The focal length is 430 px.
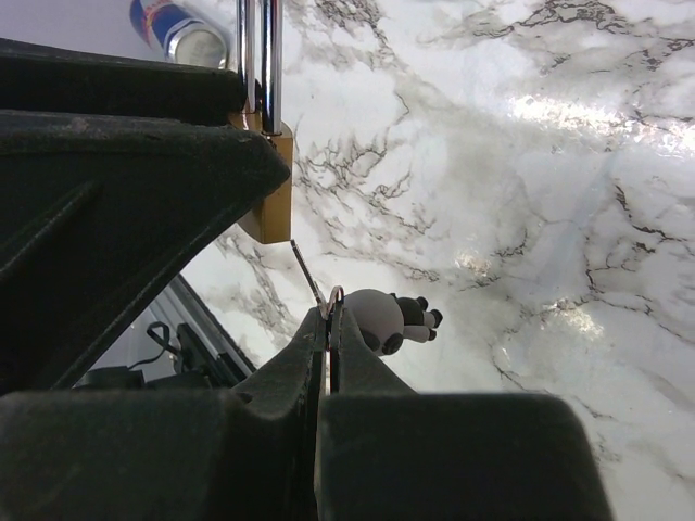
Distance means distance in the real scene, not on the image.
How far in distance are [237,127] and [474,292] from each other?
0.153m

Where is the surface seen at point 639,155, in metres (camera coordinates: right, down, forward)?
(0.110, -0.041, 0.161)

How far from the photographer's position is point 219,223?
0.088 meters

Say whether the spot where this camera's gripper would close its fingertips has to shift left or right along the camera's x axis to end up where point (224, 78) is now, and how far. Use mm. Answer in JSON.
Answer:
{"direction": "left", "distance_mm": 24}

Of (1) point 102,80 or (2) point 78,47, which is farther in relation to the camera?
(2) point 78,47

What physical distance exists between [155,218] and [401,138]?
18.8 centimetres

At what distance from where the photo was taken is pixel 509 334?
20.5 cm

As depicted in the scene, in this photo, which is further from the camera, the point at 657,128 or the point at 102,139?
the point at 657,128

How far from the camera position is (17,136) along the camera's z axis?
0.238 feet

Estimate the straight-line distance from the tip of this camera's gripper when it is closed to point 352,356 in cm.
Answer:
5.0

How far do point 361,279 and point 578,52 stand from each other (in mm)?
168

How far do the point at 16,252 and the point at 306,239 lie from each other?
250 mm

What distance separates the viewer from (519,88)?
193 mm

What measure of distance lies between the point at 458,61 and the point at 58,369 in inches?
8.36

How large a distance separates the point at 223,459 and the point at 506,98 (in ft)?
0.671

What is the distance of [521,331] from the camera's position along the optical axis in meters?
0.200

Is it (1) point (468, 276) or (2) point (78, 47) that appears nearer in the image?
(1) point (468, 276)

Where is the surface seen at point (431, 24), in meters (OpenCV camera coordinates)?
(0.043, -0.127, 0.225)

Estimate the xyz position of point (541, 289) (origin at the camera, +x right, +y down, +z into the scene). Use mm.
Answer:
(86, 12, 192)

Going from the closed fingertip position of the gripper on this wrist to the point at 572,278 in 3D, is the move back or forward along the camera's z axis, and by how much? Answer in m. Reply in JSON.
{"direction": "forward", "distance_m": 0.033}

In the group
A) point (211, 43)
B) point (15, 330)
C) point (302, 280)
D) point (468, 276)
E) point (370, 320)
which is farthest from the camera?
point (211, 43)

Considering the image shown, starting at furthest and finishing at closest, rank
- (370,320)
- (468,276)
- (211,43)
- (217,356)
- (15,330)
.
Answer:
(217,356), (211,43), (468,276), (370,320), (15,330)

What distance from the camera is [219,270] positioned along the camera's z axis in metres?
0.434

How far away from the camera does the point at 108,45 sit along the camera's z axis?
0.494m

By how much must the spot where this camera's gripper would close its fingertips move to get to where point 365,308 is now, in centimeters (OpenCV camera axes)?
(1.1, -0.3, 0.6)

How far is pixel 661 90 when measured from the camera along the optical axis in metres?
0.154

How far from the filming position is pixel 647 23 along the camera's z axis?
15.6cm
